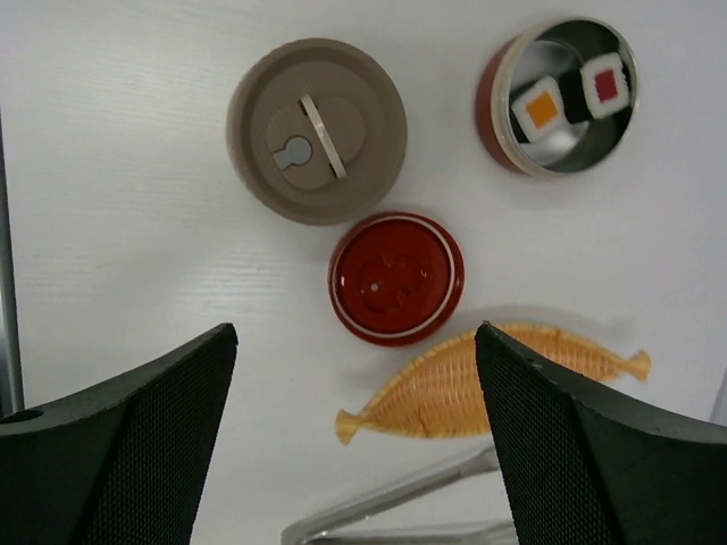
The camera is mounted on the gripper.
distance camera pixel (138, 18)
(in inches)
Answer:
Somewhere near 12.0 in.
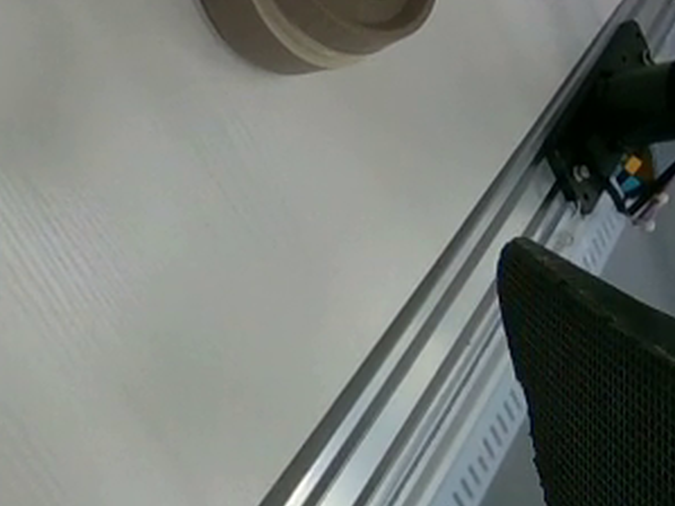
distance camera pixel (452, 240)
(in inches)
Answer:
Somewhere near 23.1 in.
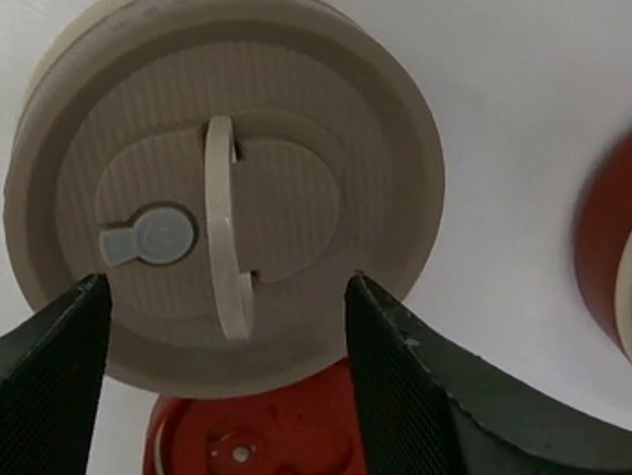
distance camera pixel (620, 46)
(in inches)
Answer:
Somewhere near 10.0 in.
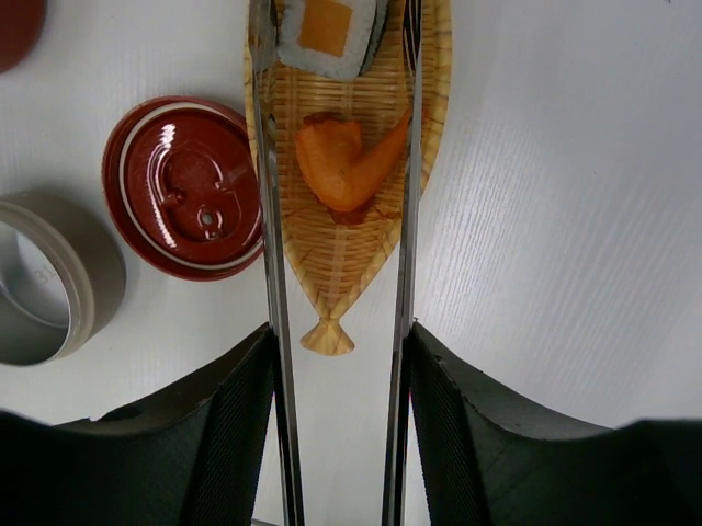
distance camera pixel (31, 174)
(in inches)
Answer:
Somewhere near 11.7 in.
